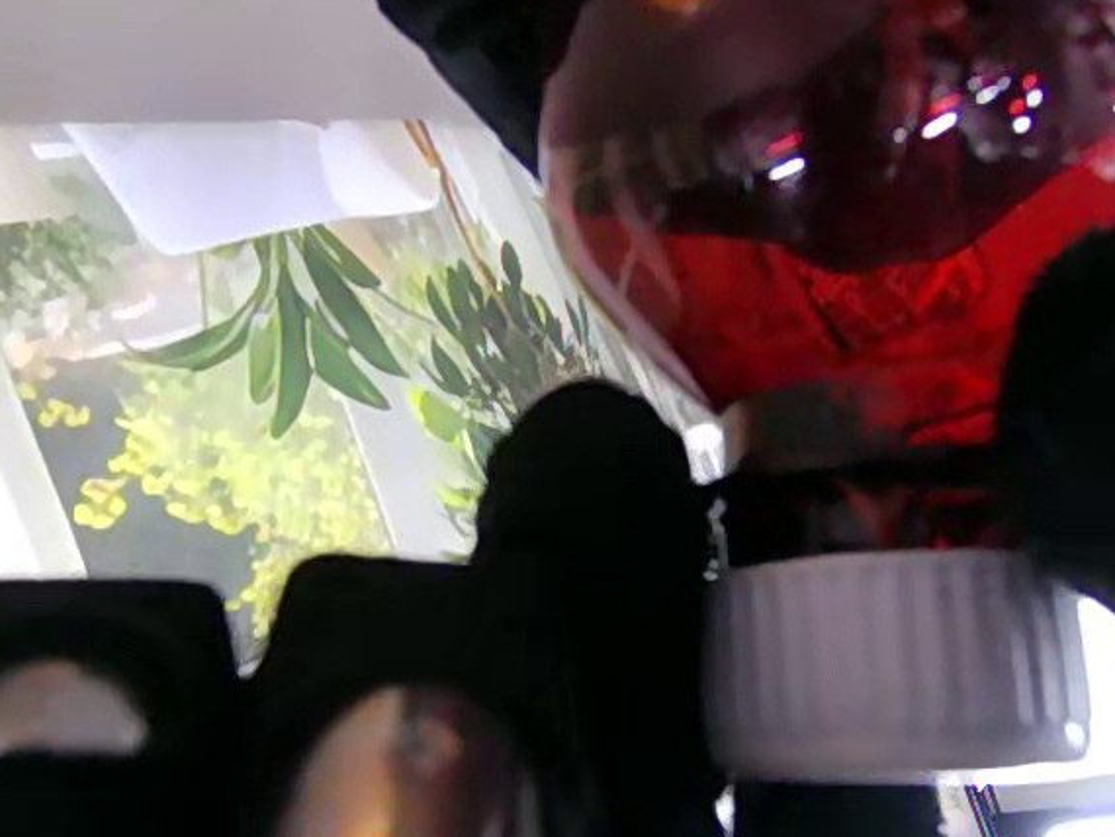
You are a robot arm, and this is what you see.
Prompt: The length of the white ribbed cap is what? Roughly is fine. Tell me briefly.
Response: Somewhere around 27 mm.

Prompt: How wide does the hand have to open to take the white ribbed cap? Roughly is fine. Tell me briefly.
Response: Probably around 16 mm.

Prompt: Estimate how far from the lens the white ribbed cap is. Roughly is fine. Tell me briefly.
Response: Somewhere near 77 mm.

